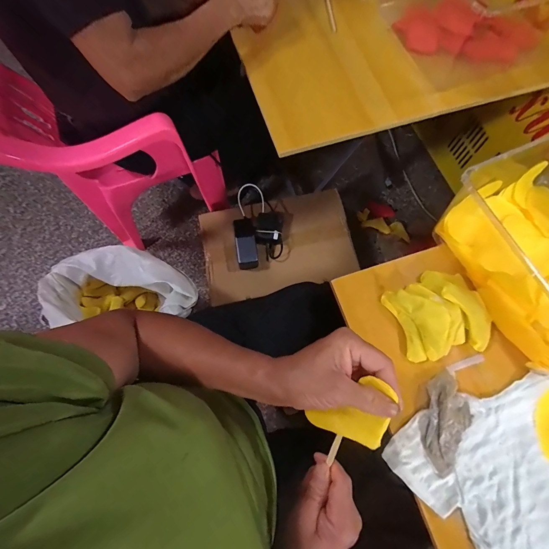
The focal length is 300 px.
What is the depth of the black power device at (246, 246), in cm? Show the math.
Endpoints: (244, 217), (250, 269)
True span: about 14.1 cm
Span in the image = sqrt((250 - 244)^2 + (269 - 217)^2) = 52 px
Distance = focal length * true span / span in the image = 300 * 14.1 / 52 = 81.3 cm
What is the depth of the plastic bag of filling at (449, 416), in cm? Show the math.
Endpoints: (449, 369), (441, 477)
True span: about 14.8 cm
Span in the image = sqrt((449 - 441)^2 + (477 - 369)^2) = 108 px
Distance = focal length * true span / span in the image = 300 * 14.8 / 108 = 41.1 cm
